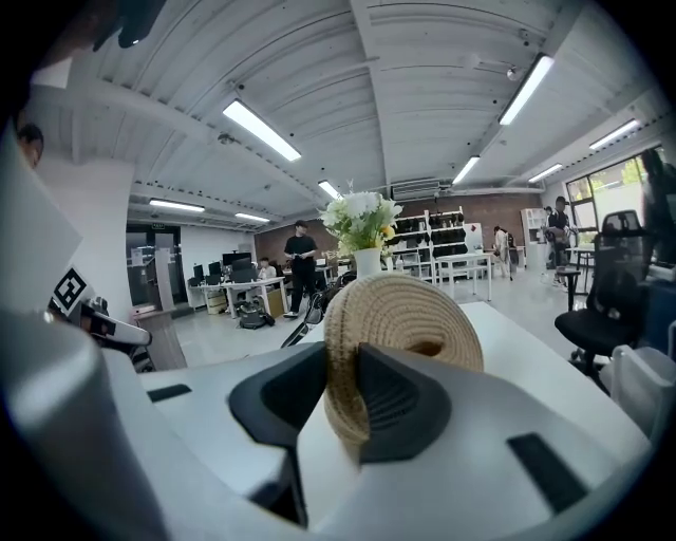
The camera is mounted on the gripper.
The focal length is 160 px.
> please estimate depth for point (333, 210)
0.29 m
> Order point (378, 160) and point (226, 223) by distance to the camera: which is closest?
point (378, 160)
> Estimate depth: point (485, 284).
2.83 m
> Need depth of point (369, 262) from the camera.
0.41 m
> Find out if point (461, 297) is farther than 3.4 m from the camera
no
> How far is point (231, 179) from me, looking through this camera?
2.65 m
